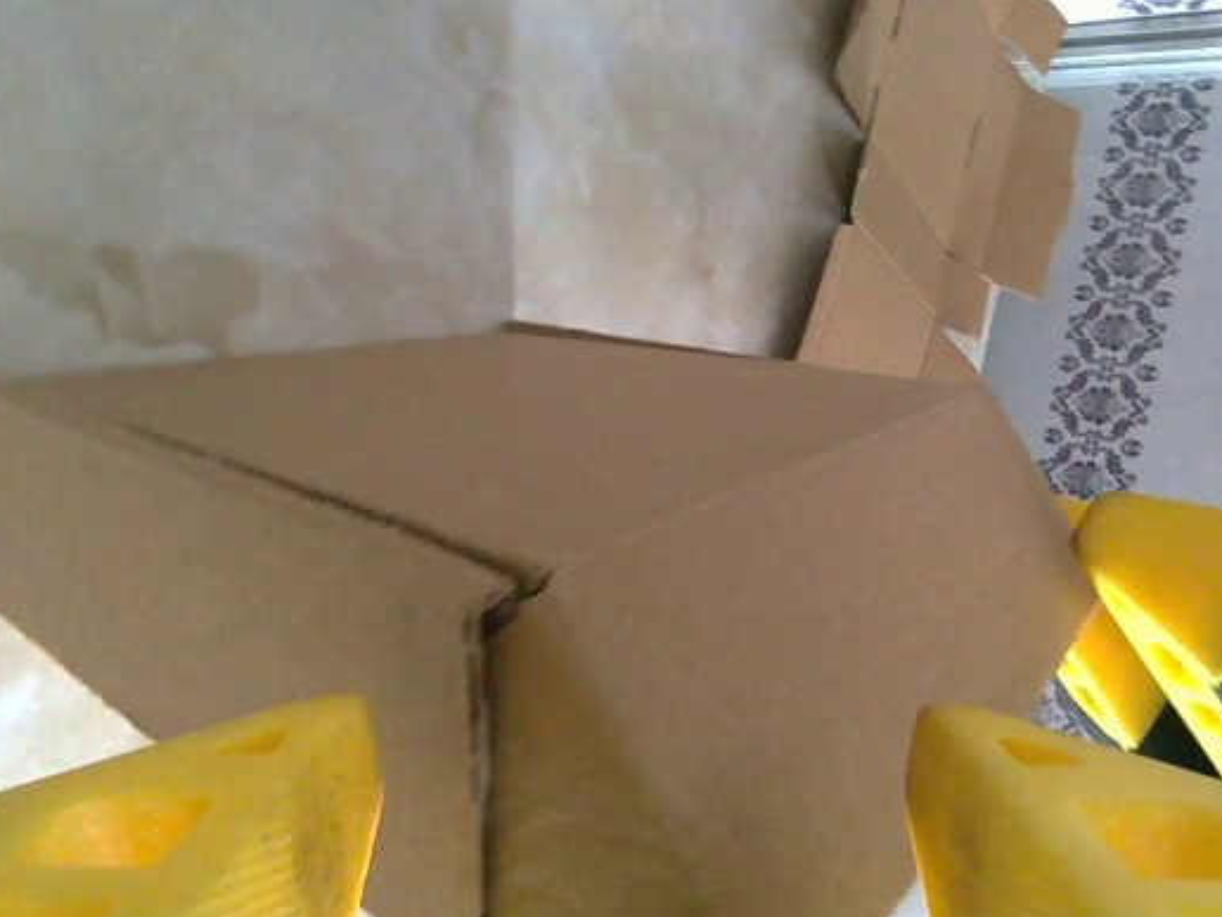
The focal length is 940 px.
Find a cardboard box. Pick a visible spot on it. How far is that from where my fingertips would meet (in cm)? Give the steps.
Where the fingertips would meet: at (643, 743), depth ≈ 9.4 cm
Cardboard box: at (702, 574), depth ≈ 11.3 cm
Ahead = object depth - fingertip depth = 11.3 - 9.4 = 1.9 cm
Right of the fingertips ≈ 0.7 cm
Down from the fingertips ≈ -1.4 cm
Distance = √(ahead² + right² + down²) = √(1.9² + 0.7² + (-1.4)²) = 2.5 cm
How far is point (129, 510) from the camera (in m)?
0.14
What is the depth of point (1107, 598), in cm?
18.6
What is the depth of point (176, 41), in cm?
20.6
